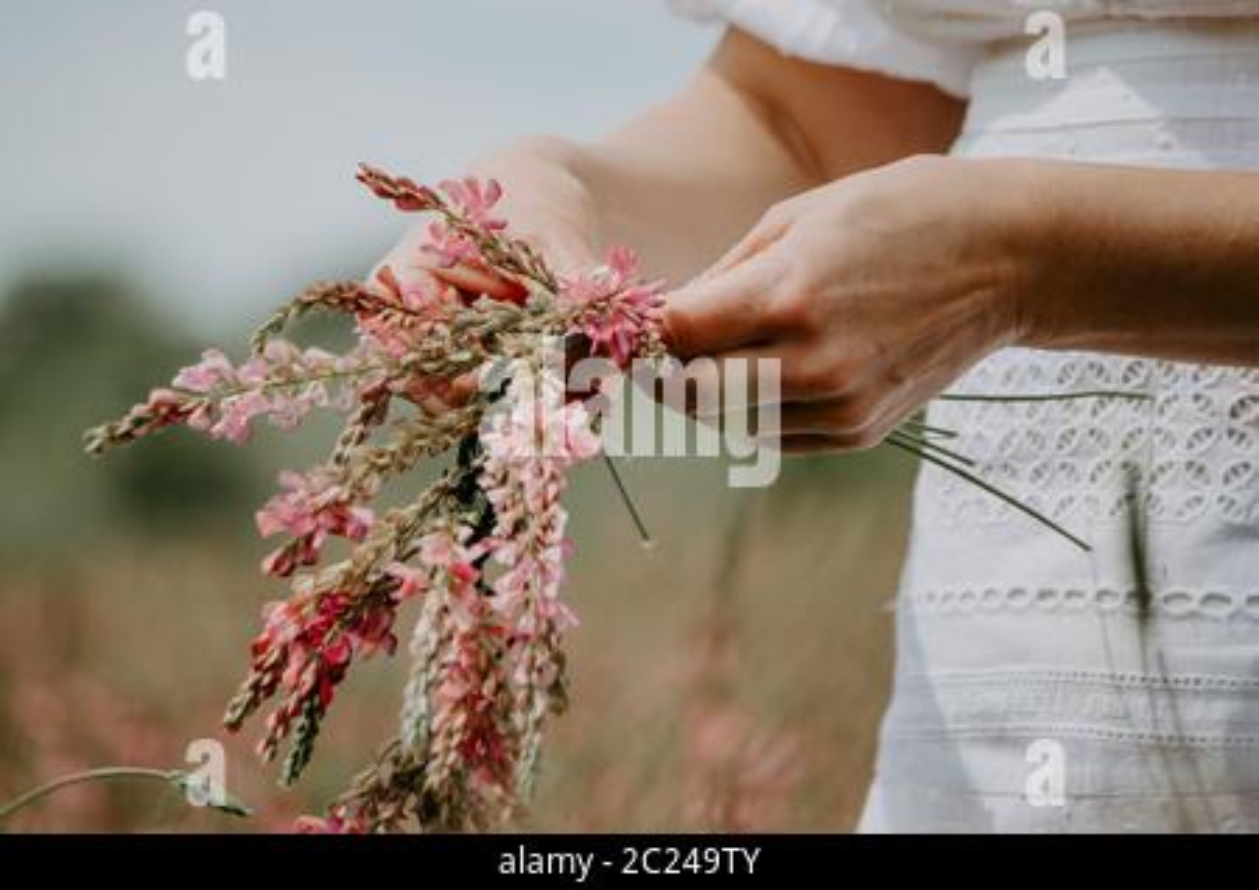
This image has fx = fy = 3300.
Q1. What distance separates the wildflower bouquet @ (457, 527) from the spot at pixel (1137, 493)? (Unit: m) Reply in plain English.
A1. Straight-line distance, the wildflower bouquet @ (457, 527) to the spot at pixel (1137, 493): 0.42 metres.

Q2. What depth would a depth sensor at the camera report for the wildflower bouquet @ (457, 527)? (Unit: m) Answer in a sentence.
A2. From the lens, the wildflower bouquet @ (457, 527) is about 1.23 metres away.

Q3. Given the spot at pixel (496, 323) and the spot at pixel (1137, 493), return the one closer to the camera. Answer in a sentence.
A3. Comparing how far the spot at pixel (496, 323) and the spot at pixel (1137, 493) are from the camera, the nearer is the spot at pixel (496, 323).

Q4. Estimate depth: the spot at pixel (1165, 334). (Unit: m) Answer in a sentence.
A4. The picture puts the spot at pixel (1165, 334) at a depth of 1.41 metres.

